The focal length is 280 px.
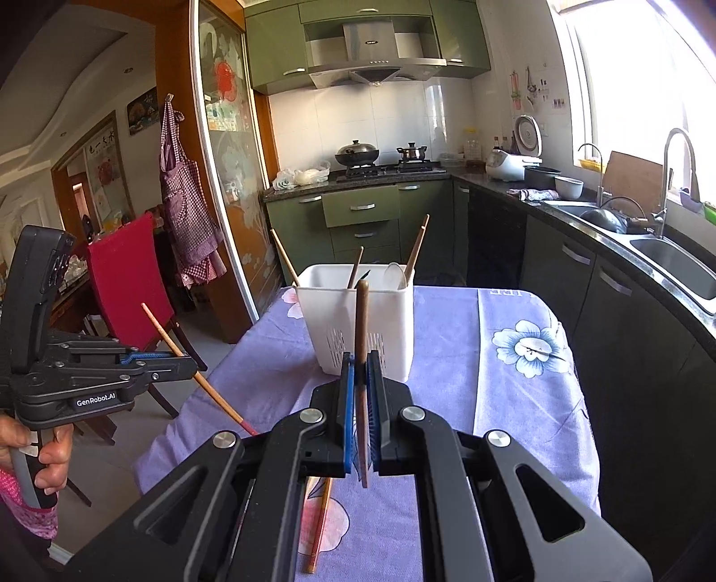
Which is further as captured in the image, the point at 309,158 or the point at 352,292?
the point at 309,158

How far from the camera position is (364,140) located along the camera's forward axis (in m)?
1.987

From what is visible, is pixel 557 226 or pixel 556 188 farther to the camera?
pixel 556 188

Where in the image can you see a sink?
(662, 255)

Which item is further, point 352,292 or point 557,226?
point 557,226

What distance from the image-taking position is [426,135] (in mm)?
1964

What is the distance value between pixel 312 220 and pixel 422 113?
1311mm

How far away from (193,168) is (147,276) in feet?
1.854

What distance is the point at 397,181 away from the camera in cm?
163.8

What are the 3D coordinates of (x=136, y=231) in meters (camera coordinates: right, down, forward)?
(-0.962, -0.281, 0.904)

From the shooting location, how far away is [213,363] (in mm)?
1510

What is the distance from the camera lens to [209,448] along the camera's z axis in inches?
2.44

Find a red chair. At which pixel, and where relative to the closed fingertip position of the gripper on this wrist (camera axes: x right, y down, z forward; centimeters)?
(130, 278), offset (-99.2, -11.3, 78.5)

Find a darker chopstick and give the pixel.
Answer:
(362,323)

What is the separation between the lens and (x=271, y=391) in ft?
1.275

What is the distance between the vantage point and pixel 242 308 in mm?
1474

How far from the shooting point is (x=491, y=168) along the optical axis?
129.2 centimetres

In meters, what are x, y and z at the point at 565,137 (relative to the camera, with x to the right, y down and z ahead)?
(1.166, -0.879, 1.005)

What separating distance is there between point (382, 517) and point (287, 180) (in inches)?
79.44

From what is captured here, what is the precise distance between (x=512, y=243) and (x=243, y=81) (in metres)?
1.925
